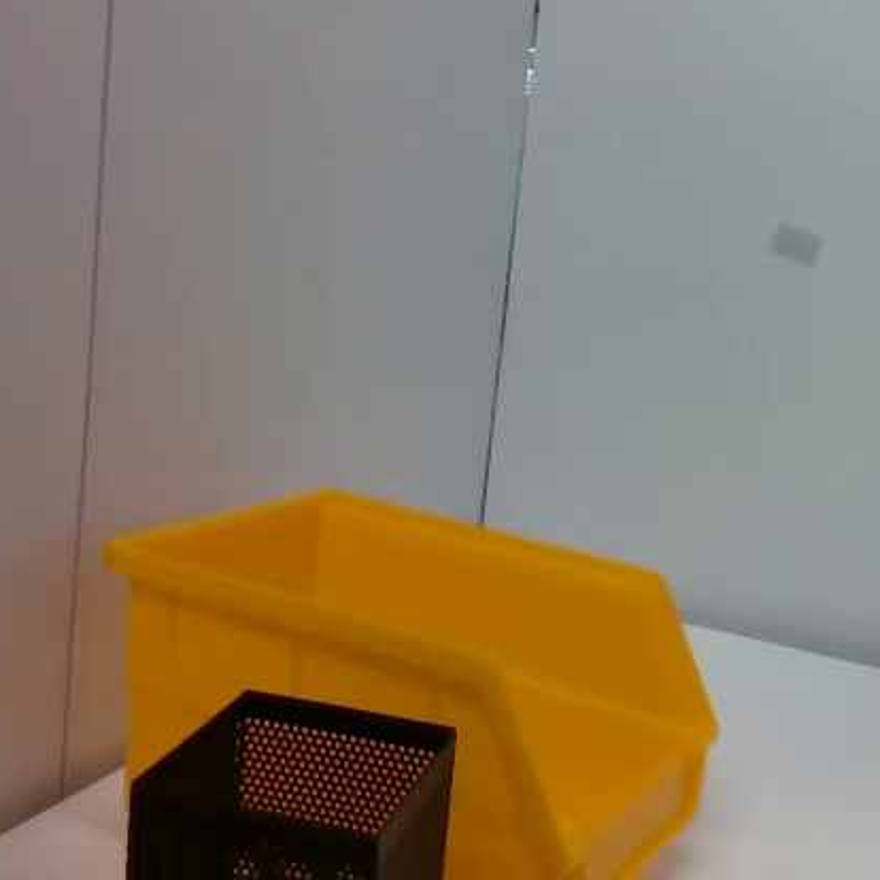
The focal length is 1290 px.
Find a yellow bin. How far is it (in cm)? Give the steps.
Position in the image: (230, 594)
Edges: (130, 618), (703, 764)
Apparent size = sqrt((703 - 130)^2 + (764 - 618)^2) = 591 px
Actual size ≈ 23.9 cm
Depth = focal length * actual size / apparent size = 1290 * 23.9 / 591 = 52.2 cm
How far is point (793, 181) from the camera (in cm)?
85.8
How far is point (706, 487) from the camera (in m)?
0.90
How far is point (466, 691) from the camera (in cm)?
44.4
